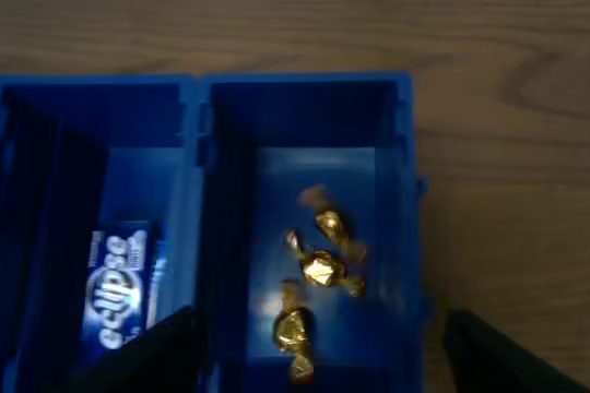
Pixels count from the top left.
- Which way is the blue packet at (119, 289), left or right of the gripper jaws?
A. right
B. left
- B
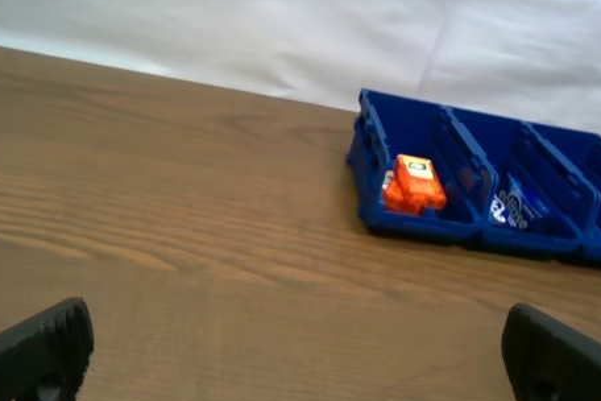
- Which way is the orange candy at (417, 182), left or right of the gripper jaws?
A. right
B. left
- A
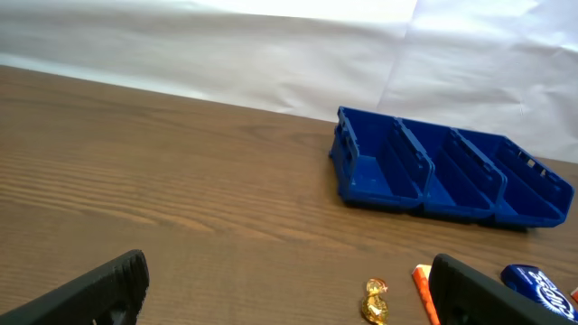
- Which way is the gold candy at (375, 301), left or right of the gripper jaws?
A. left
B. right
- B
